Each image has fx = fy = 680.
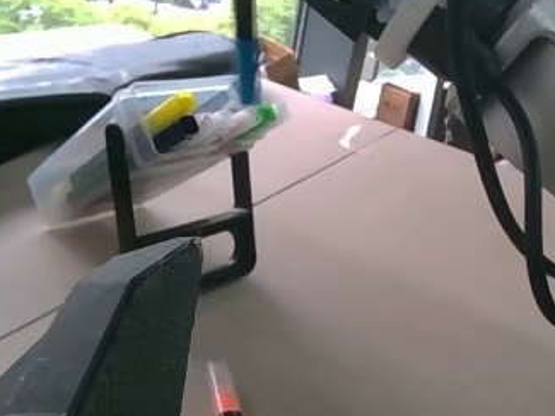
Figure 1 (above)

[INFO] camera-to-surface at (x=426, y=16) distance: 22.3 cm
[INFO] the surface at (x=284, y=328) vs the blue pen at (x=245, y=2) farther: the surface at (x=284, y=328)
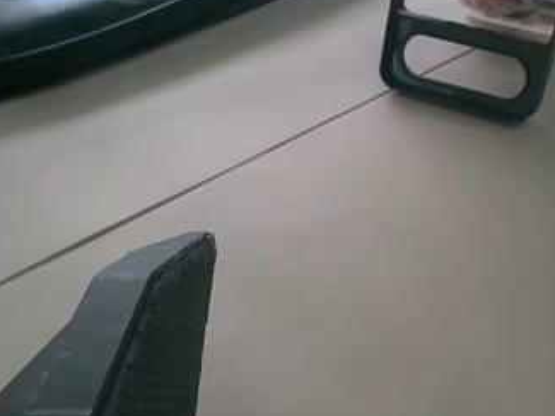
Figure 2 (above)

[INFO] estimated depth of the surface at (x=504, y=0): 30.7 cm
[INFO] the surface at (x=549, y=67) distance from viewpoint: 28.3 cm
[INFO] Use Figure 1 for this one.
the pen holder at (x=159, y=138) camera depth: 30.3 cm
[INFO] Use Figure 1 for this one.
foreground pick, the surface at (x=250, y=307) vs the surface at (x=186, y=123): the surface at (x=186, y=123)
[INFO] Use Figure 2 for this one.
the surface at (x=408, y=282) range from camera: 22.7 cm
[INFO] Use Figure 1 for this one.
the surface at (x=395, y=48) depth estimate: 23.3 cm
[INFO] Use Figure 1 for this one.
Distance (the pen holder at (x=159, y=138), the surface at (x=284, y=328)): 11.6 cm
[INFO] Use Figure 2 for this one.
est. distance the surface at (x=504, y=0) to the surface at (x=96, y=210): 20.3 cm
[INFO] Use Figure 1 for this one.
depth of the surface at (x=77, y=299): 7.8 cm
